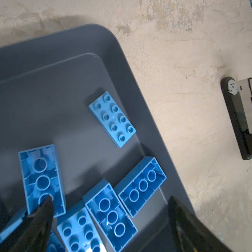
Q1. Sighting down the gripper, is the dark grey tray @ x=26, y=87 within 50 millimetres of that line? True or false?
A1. false

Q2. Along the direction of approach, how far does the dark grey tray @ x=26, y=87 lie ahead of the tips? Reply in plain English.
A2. In the pointing direction, the distance still to close between the jaws and the dark grey tray @ x=26, y=87 is 101 millimetres.

